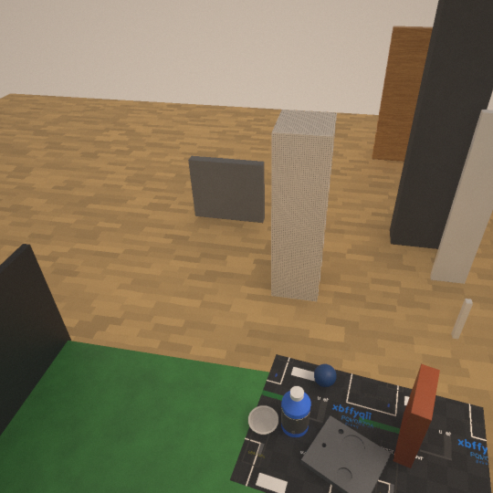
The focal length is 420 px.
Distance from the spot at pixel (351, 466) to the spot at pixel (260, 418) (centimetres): 23.0 cm
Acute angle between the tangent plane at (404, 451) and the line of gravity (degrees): 0°
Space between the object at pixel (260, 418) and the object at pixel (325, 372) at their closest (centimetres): 13.1 cm
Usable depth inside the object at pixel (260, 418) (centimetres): 1.3 cm
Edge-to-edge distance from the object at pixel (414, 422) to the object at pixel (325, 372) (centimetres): 17.5 cm
